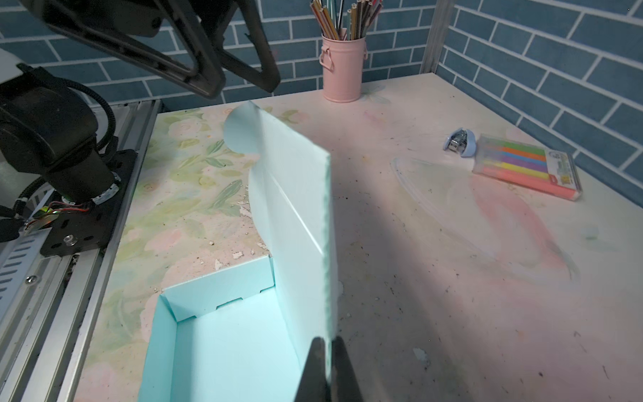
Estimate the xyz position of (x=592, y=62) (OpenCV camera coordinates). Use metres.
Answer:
(0.443, -0.213, 0.398)

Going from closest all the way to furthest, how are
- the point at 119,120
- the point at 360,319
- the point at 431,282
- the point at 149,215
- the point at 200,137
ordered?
the point at 360,319 → the point at 431,282 → the point at 149,215 → the point at 200,137 → the point at 119,120

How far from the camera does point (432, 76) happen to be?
2.205 feet

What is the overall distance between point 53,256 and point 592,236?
69.0cm

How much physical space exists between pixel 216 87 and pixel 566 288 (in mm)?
389

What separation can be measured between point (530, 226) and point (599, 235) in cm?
8.5

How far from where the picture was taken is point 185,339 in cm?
23.1

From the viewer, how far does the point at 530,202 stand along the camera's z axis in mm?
355

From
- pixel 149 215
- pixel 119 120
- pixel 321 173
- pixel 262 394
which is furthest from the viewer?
pixel 119 120

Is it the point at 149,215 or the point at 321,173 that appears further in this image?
the point at 149,215

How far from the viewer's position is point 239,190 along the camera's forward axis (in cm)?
37.8

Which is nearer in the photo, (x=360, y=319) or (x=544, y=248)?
(x=360, y=319)

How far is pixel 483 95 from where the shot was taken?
60.2cm

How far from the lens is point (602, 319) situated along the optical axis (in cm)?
24.2

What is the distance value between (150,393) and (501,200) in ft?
1.51

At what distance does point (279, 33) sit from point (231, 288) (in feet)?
1.83

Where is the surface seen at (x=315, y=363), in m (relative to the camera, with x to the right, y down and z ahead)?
(-0.002, 0.050, 0.077)

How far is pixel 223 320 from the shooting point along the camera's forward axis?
24.3 cm

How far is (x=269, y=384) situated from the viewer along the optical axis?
20.5cm

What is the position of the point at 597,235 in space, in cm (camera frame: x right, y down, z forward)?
(36.7, 4.2, 31.4)

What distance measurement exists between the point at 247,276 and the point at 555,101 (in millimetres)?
611

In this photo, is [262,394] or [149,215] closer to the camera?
[262,394]

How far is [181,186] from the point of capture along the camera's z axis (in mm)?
387
